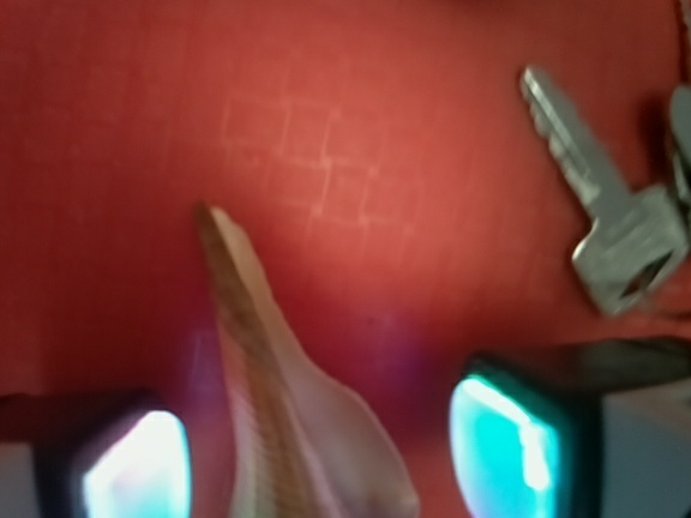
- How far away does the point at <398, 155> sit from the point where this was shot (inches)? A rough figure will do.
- Around 3 in
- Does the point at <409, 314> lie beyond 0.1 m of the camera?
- No
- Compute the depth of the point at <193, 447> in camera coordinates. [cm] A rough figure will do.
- Around 7 cm
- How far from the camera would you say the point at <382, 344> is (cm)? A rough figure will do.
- Around 7 cm
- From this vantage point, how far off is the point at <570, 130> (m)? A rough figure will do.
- Around 0.07 m
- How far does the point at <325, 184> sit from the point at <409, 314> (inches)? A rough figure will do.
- Around 1 in
